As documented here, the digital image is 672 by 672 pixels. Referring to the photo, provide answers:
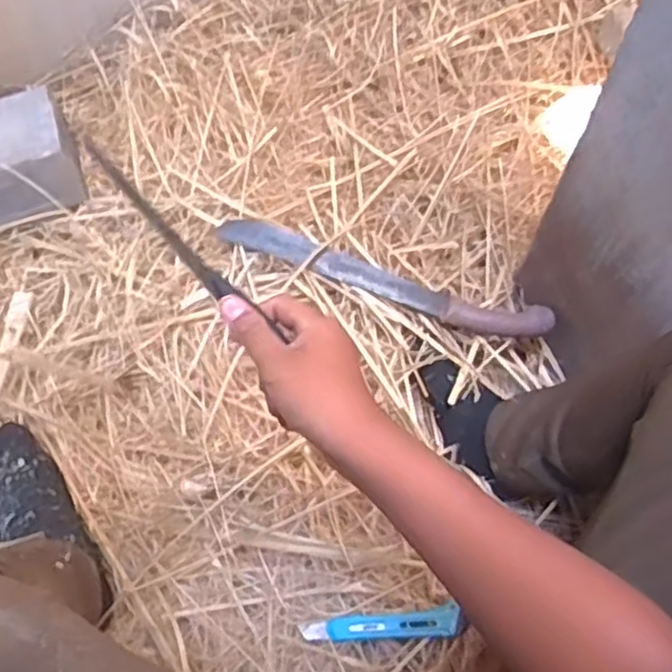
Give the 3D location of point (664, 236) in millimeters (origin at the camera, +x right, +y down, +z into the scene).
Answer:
(291, -88, 629)

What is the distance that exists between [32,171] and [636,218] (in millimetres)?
664

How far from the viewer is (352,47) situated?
3.241 ft

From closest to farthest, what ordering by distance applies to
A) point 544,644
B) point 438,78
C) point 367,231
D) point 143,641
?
point 544,644 → point 143,641 → point 367,231 → point 438,78

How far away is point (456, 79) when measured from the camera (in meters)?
1.015

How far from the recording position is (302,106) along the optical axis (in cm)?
94.9

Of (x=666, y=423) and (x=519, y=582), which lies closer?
(x=519, y=582)

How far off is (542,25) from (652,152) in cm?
61.8

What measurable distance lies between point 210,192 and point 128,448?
322 millimetres

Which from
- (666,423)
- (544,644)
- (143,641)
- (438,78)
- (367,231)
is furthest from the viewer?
(438,78)

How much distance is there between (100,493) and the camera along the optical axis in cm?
80.1

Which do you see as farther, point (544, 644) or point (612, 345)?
point (612, 345)

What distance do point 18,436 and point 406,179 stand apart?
22.20 inches

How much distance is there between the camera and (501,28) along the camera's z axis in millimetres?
1066

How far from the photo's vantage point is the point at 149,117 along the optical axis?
92.2cm

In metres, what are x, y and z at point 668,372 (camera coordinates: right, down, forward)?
(0.239, 0.026, 0.511)

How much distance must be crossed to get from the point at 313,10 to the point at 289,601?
786 millimetres

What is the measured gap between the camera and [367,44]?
99.2 centimetres

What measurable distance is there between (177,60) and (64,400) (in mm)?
468

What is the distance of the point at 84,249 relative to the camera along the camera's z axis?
871 millimetres

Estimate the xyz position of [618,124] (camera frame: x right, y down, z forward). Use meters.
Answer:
(0.243, -0.182, 0.613)

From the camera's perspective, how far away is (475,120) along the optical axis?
0.957 m

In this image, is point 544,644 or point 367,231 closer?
point 544,644
